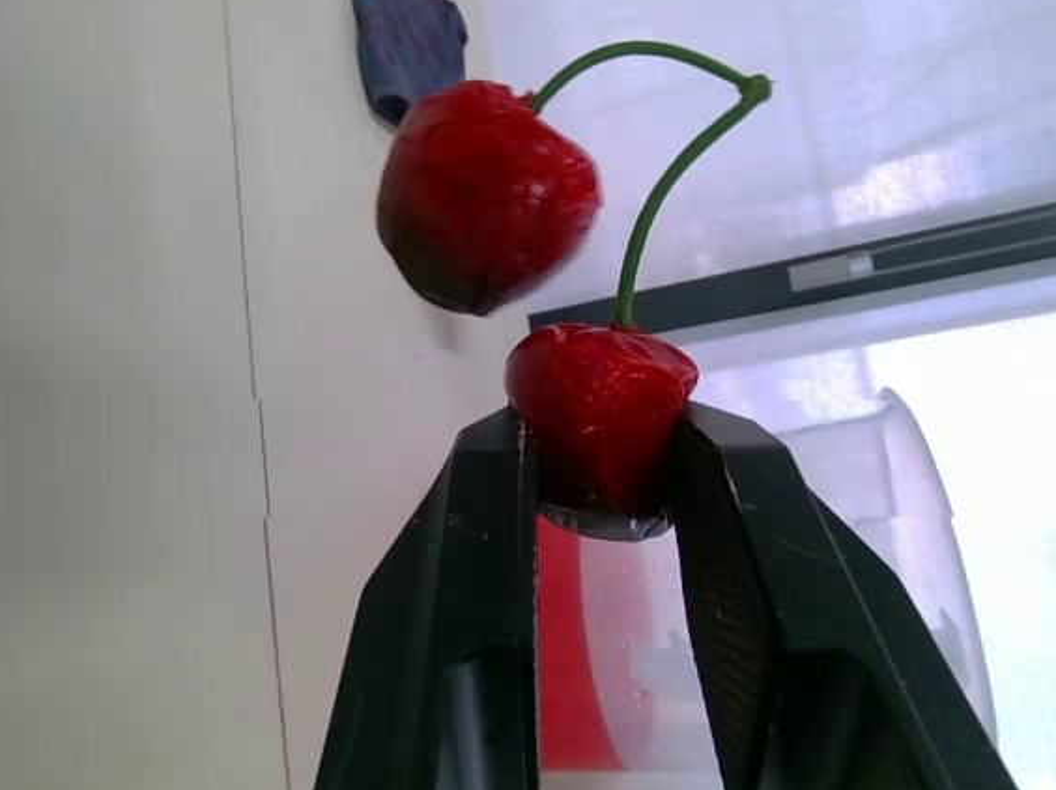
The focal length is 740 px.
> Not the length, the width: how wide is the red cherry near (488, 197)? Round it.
3 cm.
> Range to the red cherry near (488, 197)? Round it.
9 cm.
